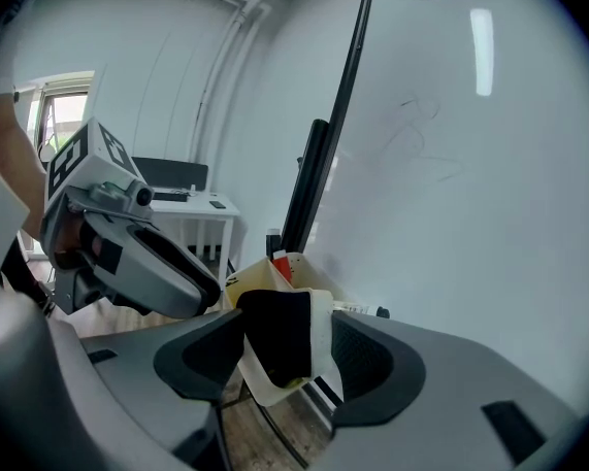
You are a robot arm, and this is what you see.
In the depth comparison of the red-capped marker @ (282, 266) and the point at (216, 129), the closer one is the red-capped marker @ (282, 266).
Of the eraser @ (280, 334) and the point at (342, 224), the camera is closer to the eraser @ (280, 334).
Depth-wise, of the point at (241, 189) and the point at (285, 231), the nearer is the point at (285, 231).
